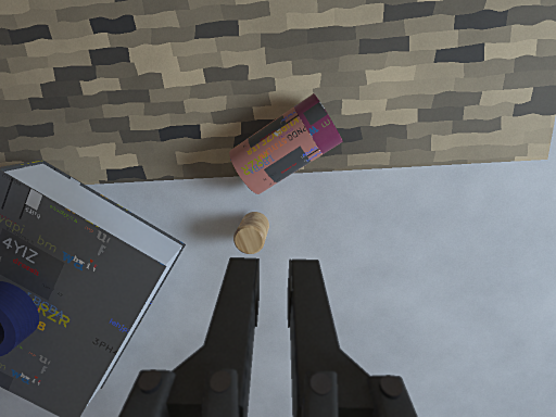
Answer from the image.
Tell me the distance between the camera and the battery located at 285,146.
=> 176 mm
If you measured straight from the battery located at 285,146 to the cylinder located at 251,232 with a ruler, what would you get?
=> 58 mm
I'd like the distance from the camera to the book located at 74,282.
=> 212 mm
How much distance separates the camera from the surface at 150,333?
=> 265 mm
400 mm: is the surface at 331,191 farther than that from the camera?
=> no
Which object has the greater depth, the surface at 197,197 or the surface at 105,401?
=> the surface at 105,401
